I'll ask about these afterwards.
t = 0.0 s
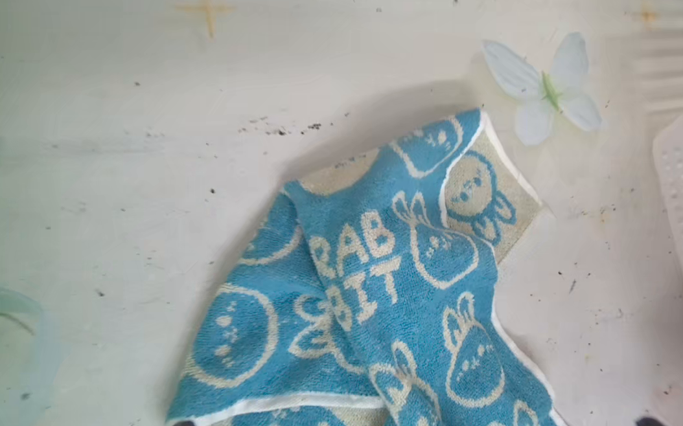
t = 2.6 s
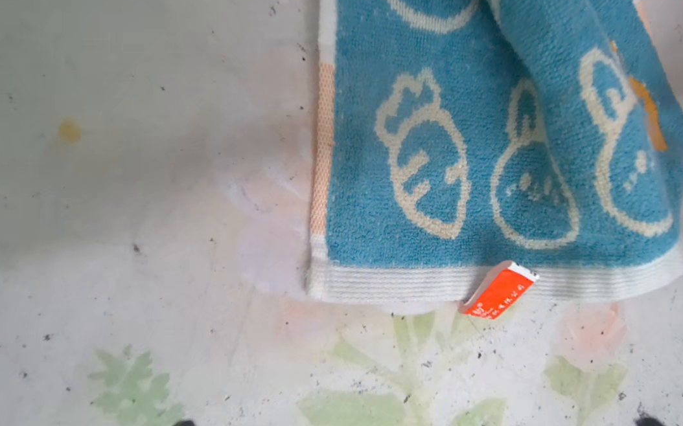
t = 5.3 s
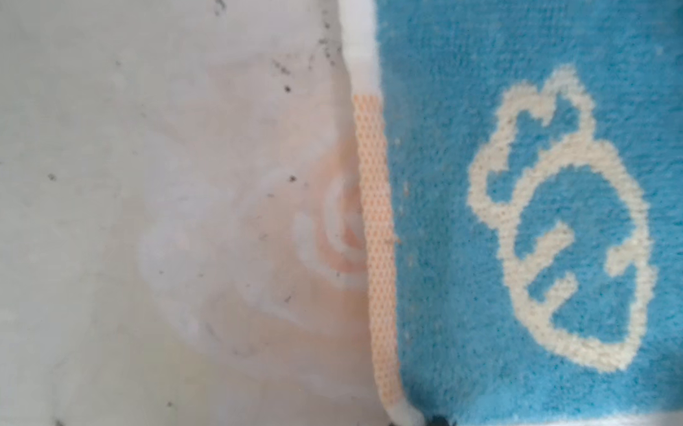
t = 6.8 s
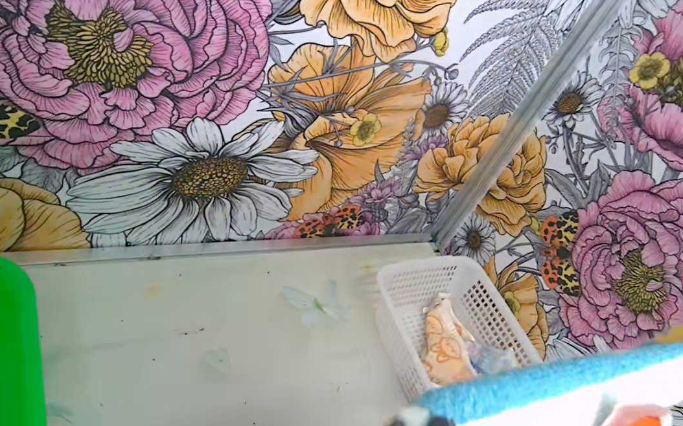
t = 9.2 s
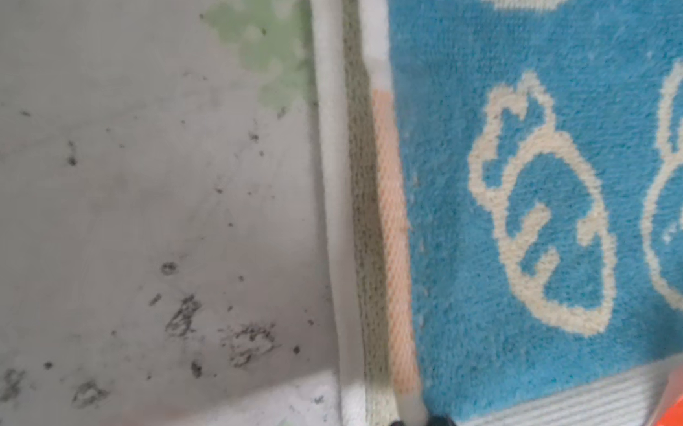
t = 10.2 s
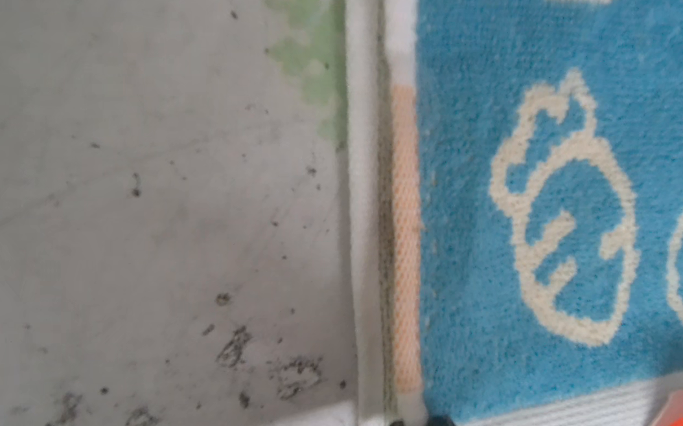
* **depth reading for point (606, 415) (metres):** 0.110
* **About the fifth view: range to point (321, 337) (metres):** 0.114
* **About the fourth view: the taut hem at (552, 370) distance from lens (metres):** 0.137
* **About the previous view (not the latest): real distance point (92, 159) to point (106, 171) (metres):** 0.003
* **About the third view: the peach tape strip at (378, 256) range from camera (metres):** 0.092
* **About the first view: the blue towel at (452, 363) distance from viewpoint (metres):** 0.258
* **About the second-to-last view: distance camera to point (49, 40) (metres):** 0.091
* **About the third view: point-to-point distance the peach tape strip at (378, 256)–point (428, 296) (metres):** 0.014
